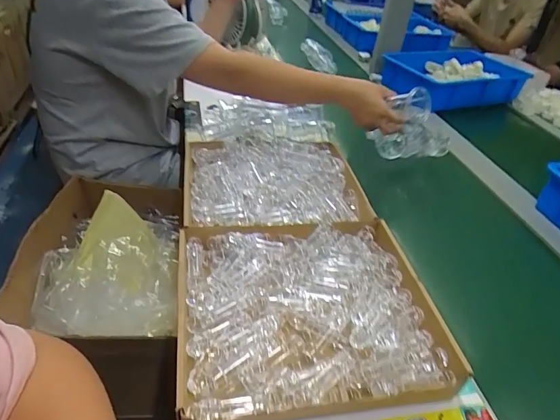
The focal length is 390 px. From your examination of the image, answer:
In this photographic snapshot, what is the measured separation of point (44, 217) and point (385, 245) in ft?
2.281

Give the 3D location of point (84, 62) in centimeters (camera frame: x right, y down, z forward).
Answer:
(-41.1, -30.9, 82.7)

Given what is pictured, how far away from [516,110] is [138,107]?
1186mm

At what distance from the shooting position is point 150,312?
2.450 feet

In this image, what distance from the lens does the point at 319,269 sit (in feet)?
1.731

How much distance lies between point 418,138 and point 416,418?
0.599m

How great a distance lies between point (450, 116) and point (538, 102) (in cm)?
29.6

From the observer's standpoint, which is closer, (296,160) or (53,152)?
(296,160)

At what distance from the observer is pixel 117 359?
62.6 cm

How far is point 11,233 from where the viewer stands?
5.437 feet

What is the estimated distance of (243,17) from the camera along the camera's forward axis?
1.348 metres

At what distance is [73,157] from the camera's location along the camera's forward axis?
922 millimetres

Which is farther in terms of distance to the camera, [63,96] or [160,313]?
[63,96]

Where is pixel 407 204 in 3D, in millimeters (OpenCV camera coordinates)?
(297, -11, 915)

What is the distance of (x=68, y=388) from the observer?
0.324m

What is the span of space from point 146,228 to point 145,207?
51 millimetres

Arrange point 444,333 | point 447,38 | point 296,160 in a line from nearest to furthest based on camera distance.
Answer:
point 444,333 < point 296,160 < point 447,38

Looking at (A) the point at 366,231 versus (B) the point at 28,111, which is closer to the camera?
(A) the point at 366,231

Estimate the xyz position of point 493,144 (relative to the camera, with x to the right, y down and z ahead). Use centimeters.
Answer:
(66.7, -20.3, 124.3)

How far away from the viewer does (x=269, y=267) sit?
512 mm

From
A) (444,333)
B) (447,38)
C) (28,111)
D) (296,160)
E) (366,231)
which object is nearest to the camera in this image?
(444,333)

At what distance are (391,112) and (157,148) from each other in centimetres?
58.2

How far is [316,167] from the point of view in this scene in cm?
71.6
